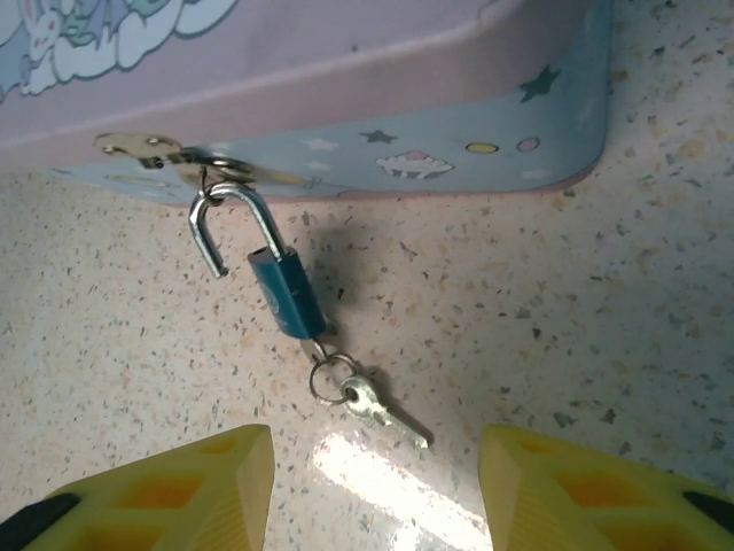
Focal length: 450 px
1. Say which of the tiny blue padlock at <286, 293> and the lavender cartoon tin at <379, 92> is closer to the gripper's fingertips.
The tiny blue padlock
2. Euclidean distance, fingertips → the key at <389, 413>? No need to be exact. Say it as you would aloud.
Four centimetres
